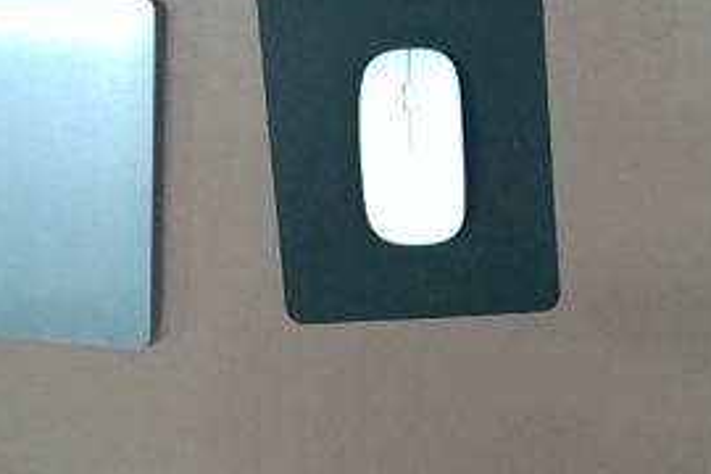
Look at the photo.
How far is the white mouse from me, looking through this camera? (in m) 0.575m
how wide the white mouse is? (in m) 0.057m
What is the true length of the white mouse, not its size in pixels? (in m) 0.113m
